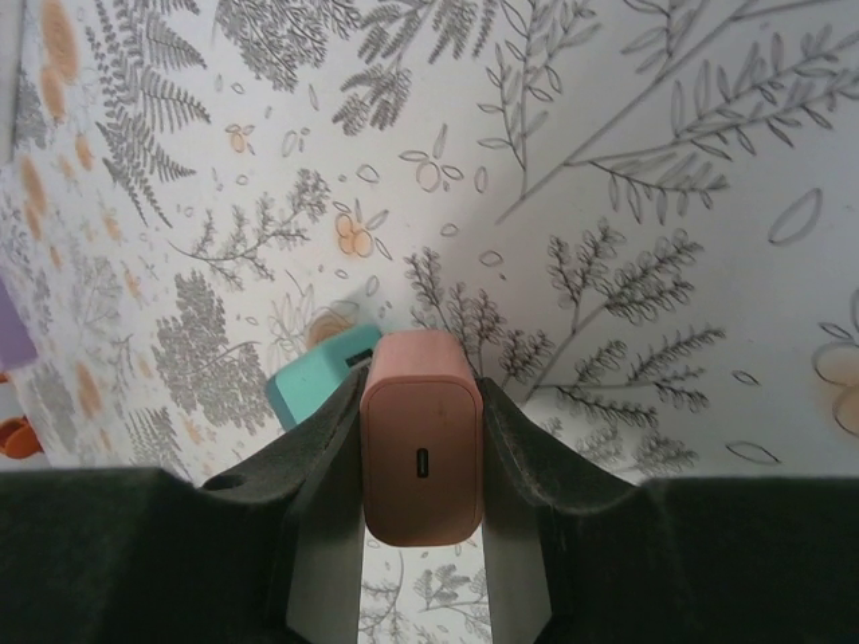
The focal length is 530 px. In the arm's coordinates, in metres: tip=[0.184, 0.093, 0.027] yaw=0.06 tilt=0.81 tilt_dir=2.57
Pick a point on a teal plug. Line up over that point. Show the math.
Teal plug: at (316, 383)
Spot straight below the gripper: (464, 364)
Gap right in the image ≈ -0.040 m
Gap up in the image ≈ -0.010 m
Image right, in the arm's axes = (cos(yaw), sin(yaw)) = (cos(0.06), sin(0.06)) = (0.998, 0.060)
Image up, in the arm's axes = (-sin(yaw), cos(yaw)) = (-0.060, 0.998)
Move = gap right × image right + gap up × image up = -0.040 × (0.998, 0.060) + (-0.010) × (-0.060, 0.998) = (-0.039, -0.012) m
Target = tip + move = (0.184, 0.093) + (-0.039, -0.012) = (0.145, 0.081) m
Distance to move = √((-0.039)² + (-0.012)²) = 0.041 m
Lined up before moving (within 0.02 m)? 0.041 ≥ 0.02, so no
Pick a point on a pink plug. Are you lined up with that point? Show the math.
Pink plug: at (420, 462)
Spot straight below the gripper: (464, 364)
Gap right in the image ≈ 0.021 m, after correcting for the viewing angle (in raw pixels, the point is left of the landing spot)
Gap up in the image ≈ 0.002 m
Image right, in the arm's axes = (cos(yaw), sin(yaw)) = (cos(0.06), sin(0.06)) = (0.998, 0.060)
Image up, in the arm's axes = (-sin(yaw), cos(yaw)) = (-0.060, 0.998)
Move = gap right × image right + gap up × image up = 0.021 × (0.998, 0.060) + 0.002 × (-0.060, 0.998) = (0.021, 0.003) m
Target = tip + move = (0.184, 0.093) + (0.021, 0.003) = (0.205, 0.096) m
Distance to move = √(0.021² + 0.003²) = 0.021 m
Lined up (within 0.02 m)? 0.021 ≥ 0.02, so no
